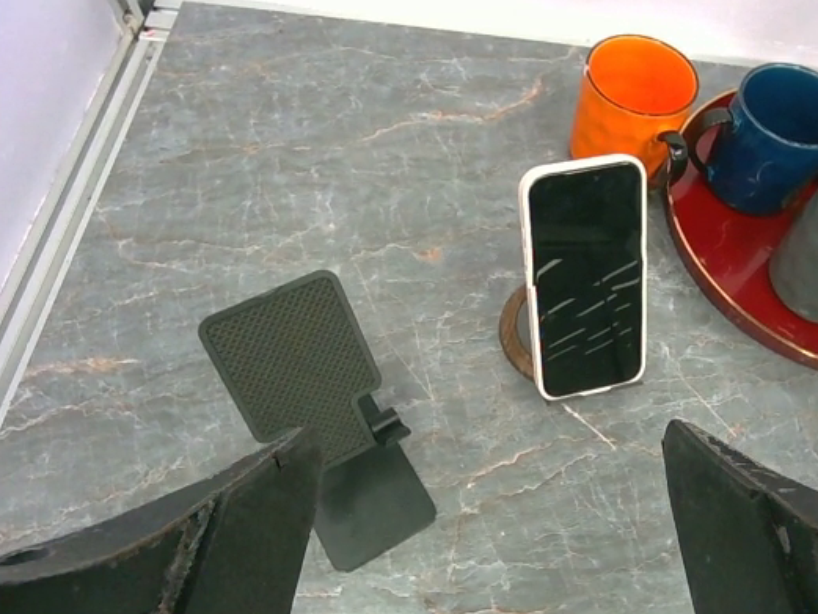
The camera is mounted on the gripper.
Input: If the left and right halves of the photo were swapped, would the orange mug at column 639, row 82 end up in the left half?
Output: yes
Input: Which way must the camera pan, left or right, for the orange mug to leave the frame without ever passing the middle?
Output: left
